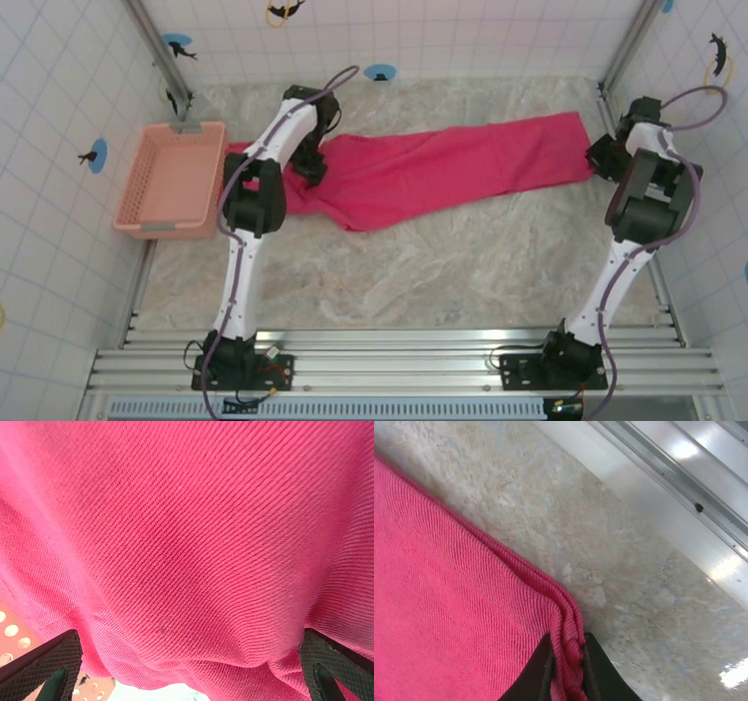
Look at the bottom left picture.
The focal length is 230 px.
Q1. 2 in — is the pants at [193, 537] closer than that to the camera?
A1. nope

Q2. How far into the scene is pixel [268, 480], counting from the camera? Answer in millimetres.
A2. 61 mm, roughly.

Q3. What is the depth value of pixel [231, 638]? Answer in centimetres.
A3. Around 9.2 cm.

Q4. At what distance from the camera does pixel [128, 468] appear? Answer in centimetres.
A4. 6.9 cm.

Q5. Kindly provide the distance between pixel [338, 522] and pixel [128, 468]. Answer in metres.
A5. About 0.068 m apart.

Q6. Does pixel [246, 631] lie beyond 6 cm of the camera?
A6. yep

